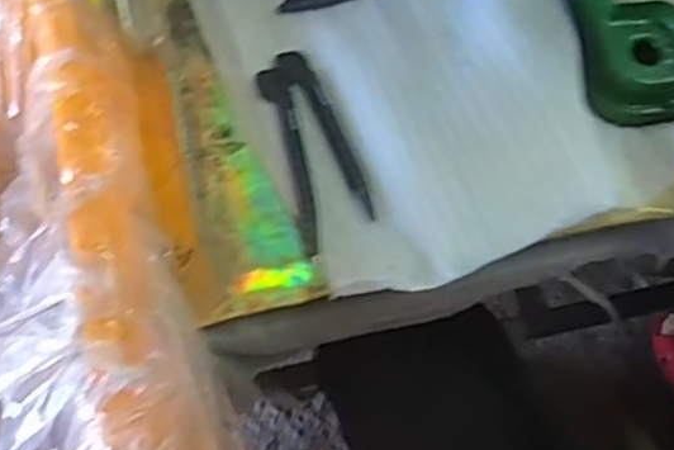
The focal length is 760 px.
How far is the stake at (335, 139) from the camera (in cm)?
36.1
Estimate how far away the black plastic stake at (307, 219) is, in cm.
35.9
